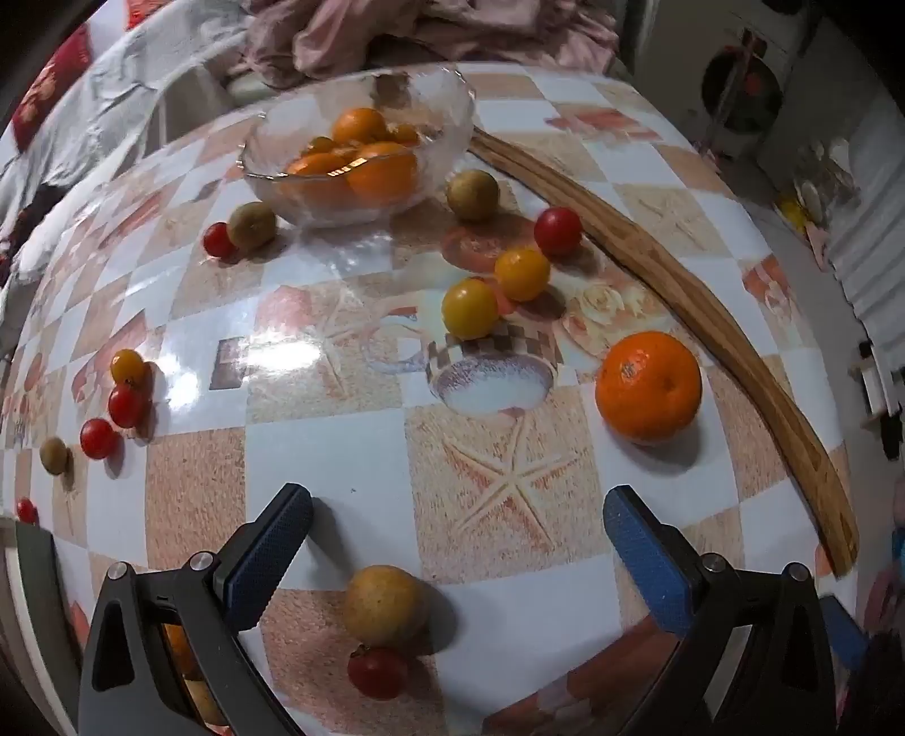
Grasp planning: width of the yellow tomato located at (523, 269)? Use a full sentence. -> The breadth of the yellow tomato located at (523, 269) is about 22 mm.
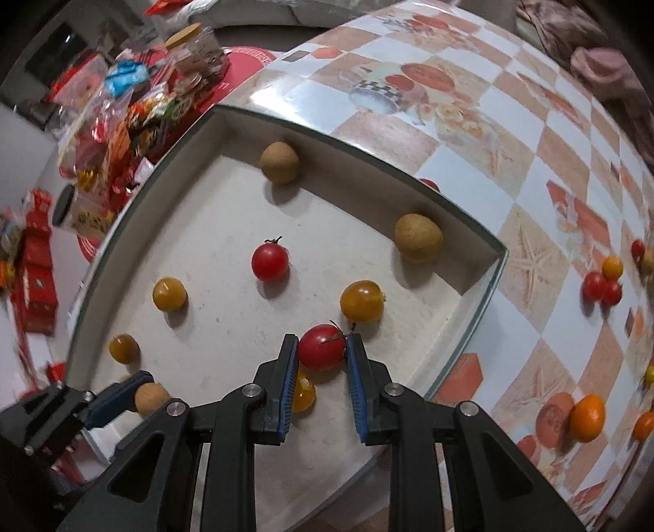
Grasp planning: width of the red cherry tomato located at (271, 257)? Use a full sentence. -> The breadth of the red cherry tomato located at (271, 257) is about 20 mm.
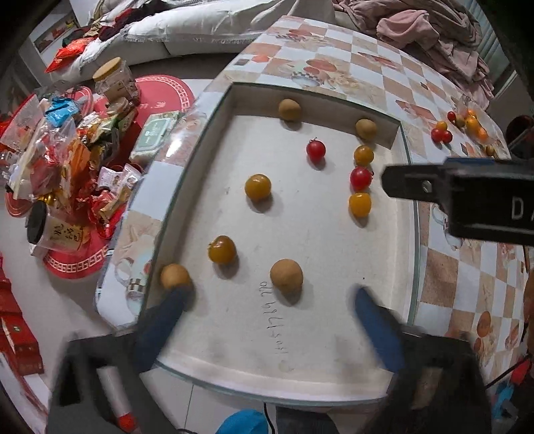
Grasp planning: width of the round brown fruit located at (221, 250)? Use a full sentence. -> The breadth of the round brown fruit located at (221, 250) is about 21 mm.
